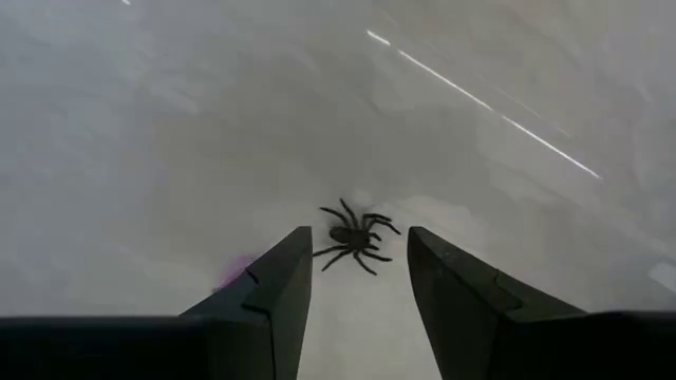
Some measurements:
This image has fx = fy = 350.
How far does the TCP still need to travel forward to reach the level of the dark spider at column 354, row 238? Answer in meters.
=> About 0.026 m.
